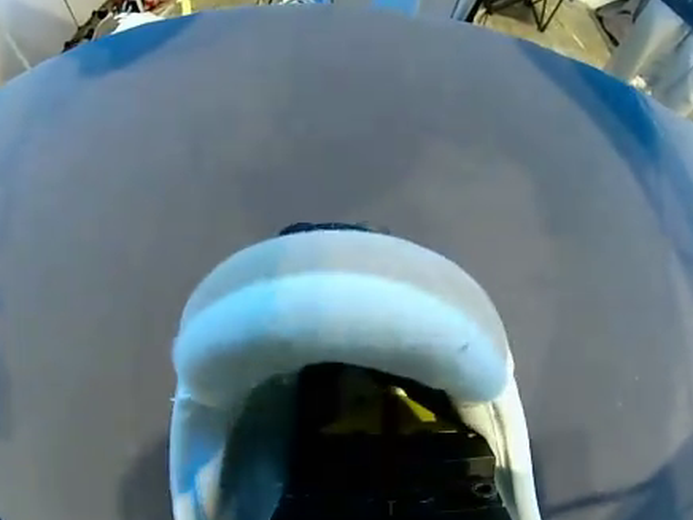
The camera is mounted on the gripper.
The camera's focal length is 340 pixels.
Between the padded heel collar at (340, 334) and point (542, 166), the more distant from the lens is point (542, 166).
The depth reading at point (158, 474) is thirteen centimetres.
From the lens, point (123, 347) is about fourteen centimetres away.
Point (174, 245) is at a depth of sixteen centimetres.
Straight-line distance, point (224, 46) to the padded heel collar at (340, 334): twenty-four centimetres.
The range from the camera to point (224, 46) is twenty centimetres.
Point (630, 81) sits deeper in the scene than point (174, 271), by eighty-four centimetres.
